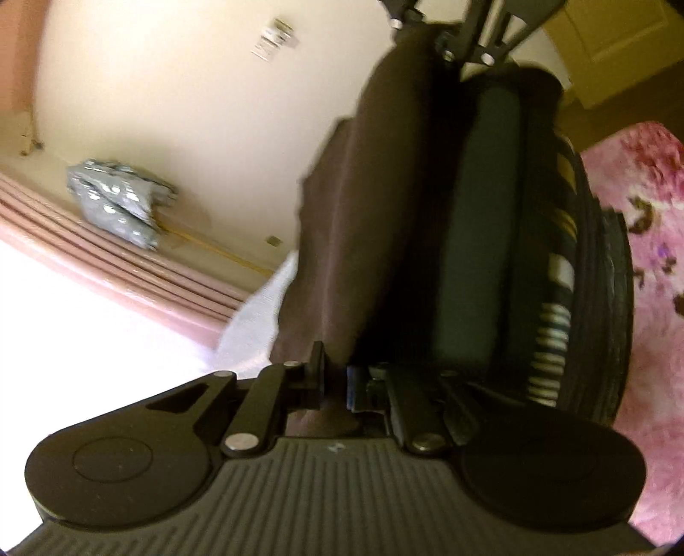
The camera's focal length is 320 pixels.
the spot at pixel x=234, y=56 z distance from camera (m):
1.22
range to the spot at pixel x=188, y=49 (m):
1.15
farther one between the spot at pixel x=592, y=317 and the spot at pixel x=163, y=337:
spot at pixel x=163, y=337
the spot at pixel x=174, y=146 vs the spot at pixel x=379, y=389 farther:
spot at pixel x=174, y=146
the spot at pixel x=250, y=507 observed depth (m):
0.04
